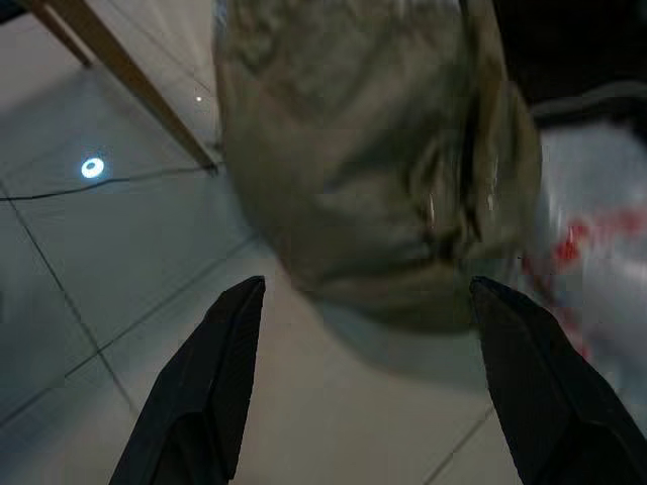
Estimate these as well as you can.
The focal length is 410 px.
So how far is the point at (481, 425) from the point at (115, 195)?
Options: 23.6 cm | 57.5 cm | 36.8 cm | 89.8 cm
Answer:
89.8 cm
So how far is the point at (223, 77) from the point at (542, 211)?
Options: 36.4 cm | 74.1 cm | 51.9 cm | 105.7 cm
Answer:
51.9 cm
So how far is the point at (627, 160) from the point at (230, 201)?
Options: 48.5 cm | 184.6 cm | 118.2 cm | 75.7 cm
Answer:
75.7 cm
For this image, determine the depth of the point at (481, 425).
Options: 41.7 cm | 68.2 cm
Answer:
68.2 cm
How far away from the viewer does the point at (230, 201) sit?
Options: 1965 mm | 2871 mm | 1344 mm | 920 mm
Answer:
920 mm
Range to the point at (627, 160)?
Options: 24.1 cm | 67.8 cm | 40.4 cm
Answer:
67.8 cm
